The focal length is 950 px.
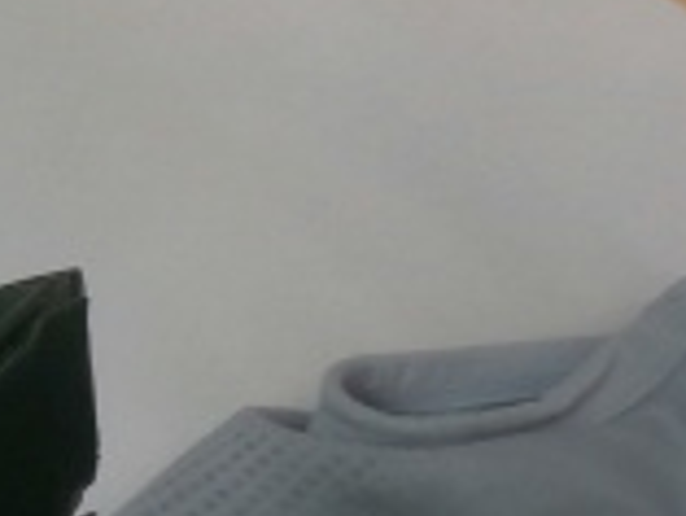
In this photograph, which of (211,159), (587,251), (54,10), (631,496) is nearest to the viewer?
(631,496)

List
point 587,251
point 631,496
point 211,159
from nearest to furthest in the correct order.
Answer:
1. point 631,496
2. point 587,251
3. point 211,159

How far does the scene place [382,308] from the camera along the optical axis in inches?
9.46

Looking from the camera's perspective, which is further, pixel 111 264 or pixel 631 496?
pixel 111 264

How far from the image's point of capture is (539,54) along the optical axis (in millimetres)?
288

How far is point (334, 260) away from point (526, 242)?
51mm

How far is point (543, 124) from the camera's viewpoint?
0.889 ft

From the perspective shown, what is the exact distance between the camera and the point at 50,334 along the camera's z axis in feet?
0.28

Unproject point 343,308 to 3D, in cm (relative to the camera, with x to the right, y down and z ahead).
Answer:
(0.0, 1.3, 24.1)

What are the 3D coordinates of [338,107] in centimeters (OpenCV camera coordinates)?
(-0.1, -4.4, 28.2)

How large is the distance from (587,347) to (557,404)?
28 millimetres

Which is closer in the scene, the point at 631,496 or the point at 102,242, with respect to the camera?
the point at 631,496

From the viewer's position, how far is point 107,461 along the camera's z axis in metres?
0.22

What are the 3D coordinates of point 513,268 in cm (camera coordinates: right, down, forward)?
(4.4, 0.3, 24.3)

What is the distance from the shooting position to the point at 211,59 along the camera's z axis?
30.0 centimetres

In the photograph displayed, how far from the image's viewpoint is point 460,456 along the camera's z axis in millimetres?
191

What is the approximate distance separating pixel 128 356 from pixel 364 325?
0.194ft

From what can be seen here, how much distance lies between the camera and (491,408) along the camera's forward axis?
0.682 ft

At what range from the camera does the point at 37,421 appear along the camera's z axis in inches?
3.21

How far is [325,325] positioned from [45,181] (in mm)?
97

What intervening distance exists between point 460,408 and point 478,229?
60mm

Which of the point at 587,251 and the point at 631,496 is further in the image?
the point at 587,251

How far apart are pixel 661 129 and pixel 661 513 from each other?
0.409 feet
